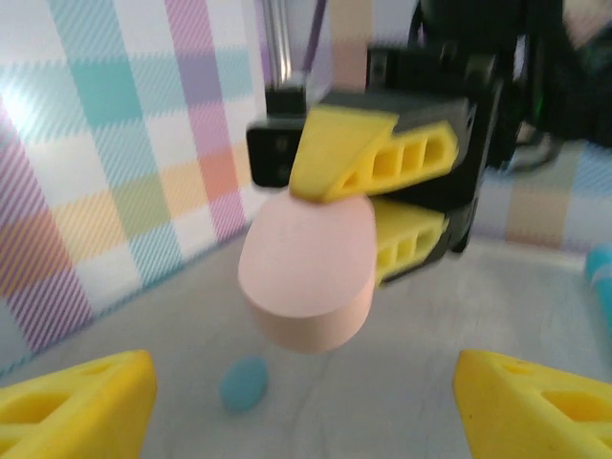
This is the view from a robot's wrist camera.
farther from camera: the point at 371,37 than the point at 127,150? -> yes
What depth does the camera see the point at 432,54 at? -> around 6.1 inches
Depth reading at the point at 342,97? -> around 5.6 inches
